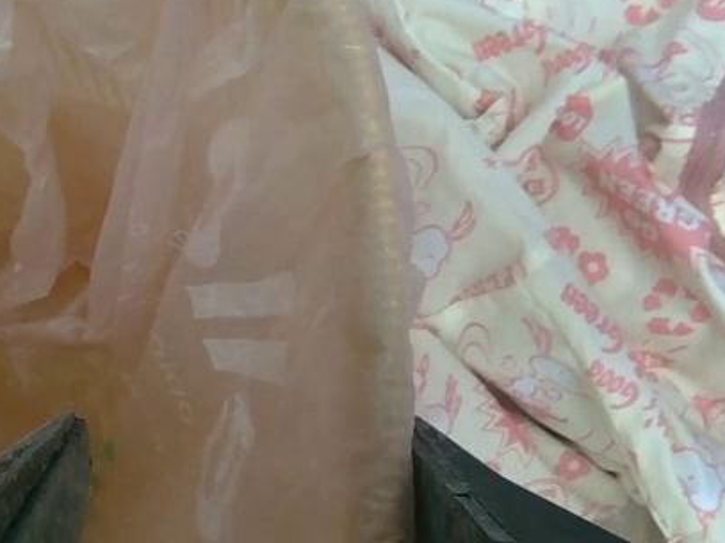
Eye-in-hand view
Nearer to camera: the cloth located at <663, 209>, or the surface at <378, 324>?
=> The surface at <378, 324>.
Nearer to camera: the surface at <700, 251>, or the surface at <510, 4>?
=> The surface at <700, 251>.
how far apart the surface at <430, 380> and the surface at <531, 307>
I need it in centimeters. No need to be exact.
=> 6 cm.
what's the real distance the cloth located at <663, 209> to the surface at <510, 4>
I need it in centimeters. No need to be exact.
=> 16 cm.
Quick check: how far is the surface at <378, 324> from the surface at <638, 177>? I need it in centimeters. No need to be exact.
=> 25 cm.
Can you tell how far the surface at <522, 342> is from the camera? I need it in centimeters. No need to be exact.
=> 36 cm.
